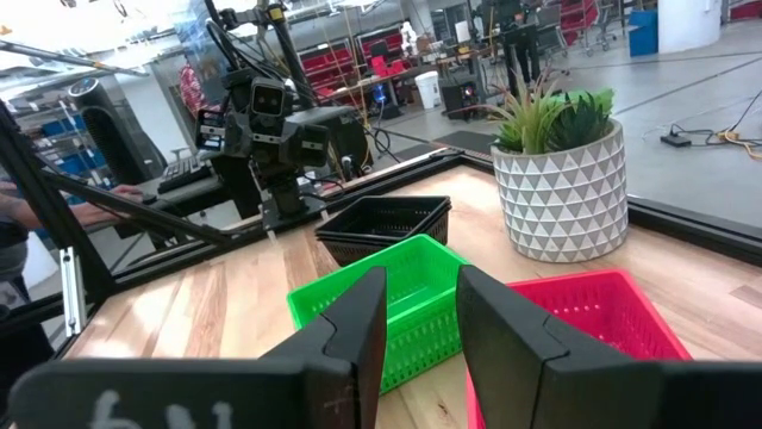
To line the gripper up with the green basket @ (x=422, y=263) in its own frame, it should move 0.03 m to the right and 0.14 m down.
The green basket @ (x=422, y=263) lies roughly 0.32 m from the fingertips.
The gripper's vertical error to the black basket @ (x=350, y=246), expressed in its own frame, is 0.17 m down.
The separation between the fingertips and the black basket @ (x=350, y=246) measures 0.42 m.
